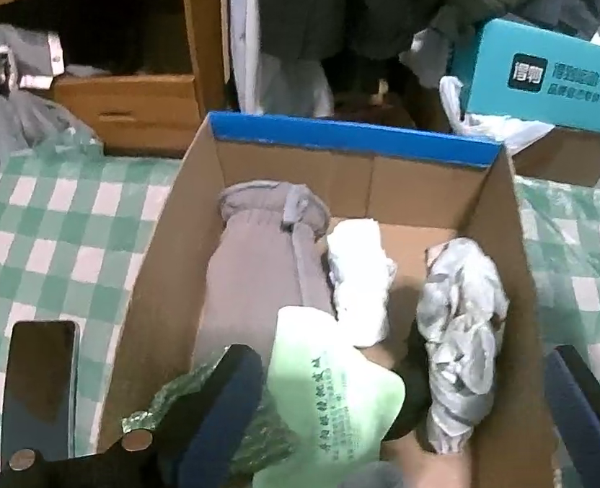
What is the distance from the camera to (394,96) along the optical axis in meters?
0.849

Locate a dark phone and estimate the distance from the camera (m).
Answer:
(40, 395), 0.312 m

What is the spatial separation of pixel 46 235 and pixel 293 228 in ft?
0.877

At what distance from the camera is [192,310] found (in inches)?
12.44

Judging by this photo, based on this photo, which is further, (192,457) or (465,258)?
(465,258)

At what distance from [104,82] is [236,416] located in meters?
0.854

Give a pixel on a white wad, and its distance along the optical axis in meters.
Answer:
(360, 279), 0.316 meters

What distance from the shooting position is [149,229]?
40.1 cm

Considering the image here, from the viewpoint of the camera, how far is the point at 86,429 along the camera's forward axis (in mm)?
305

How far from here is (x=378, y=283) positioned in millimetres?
318

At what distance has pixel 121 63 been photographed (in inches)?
33.68

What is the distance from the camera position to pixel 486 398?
0.233 meters

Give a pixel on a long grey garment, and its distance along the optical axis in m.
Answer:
(252, 279), 0.313 m

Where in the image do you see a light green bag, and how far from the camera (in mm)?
(324, 424), 269 mm

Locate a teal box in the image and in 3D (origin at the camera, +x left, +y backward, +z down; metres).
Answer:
[562, 92], at (-0.354, -0.505, -0.213)

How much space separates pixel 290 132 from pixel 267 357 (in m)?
0.159

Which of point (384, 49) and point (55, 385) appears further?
point (384, 49)

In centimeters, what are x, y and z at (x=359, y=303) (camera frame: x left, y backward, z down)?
(-4.2, -31.5, 4.3)

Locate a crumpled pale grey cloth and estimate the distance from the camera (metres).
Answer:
(461,323), 0.225 metres

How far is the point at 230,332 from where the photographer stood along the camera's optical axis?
0.974ft

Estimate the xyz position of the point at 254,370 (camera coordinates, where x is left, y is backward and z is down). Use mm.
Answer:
(13, -113, 33)

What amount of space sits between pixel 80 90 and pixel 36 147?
371 mm

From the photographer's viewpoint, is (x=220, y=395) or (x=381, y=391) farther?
(x=381, y=391)
